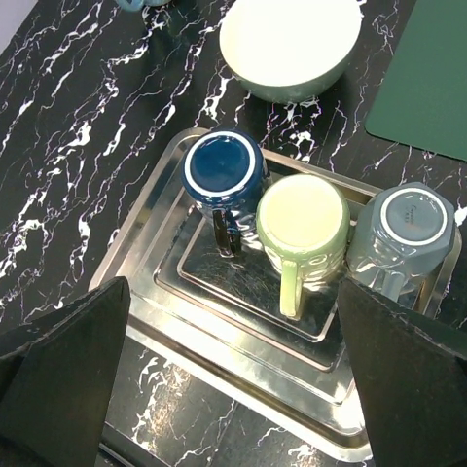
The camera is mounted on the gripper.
### Should a stitched panorama frame go on the right or left edge to reveal more space on the side of the gripper opposite the pale green mug?
left

### If the pale green mug were pushed a little toward the left edge of the frame, would it get farther from the centre?
no

### In a left-right flipped copy of this image, is the handle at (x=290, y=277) to the right or left of the gripper?
left

